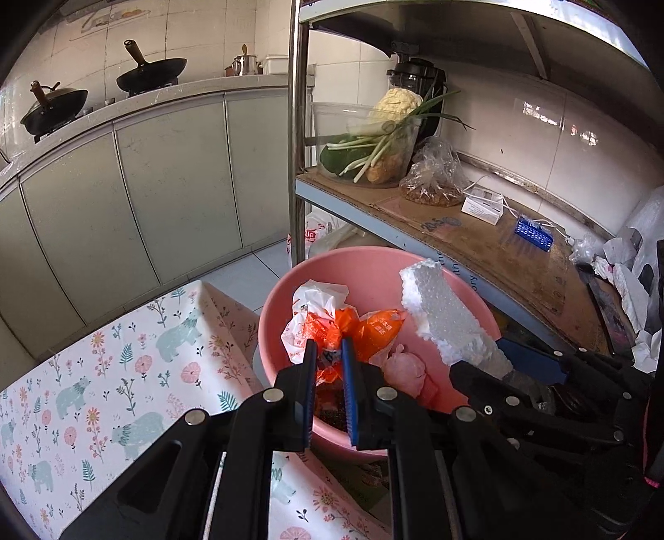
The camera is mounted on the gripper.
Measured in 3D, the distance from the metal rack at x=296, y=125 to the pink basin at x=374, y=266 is 35.2 cm.
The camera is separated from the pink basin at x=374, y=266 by 30.2 cm.
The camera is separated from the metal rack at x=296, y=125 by 44.4 cm.
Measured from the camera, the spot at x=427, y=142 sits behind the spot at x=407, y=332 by 10.8 cm.
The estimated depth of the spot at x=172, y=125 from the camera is 58.8 cm.
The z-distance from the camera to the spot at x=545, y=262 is 29.2 cm.
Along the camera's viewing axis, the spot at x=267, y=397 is 7.5 cm out.
